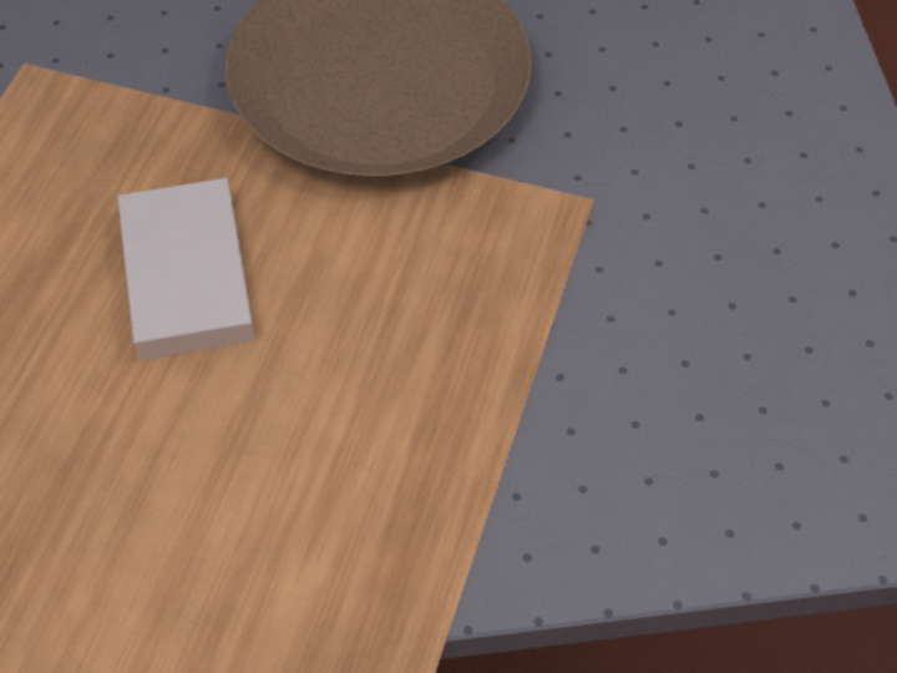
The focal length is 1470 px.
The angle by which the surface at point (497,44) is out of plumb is 55 degrees.
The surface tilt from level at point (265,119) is 35 degrees.
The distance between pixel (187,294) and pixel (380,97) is 214 mm.
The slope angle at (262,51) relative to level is 35 degrees.
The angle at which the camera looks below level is 55 degrees.
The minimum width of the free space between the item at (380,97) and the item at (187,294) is 36 mm.
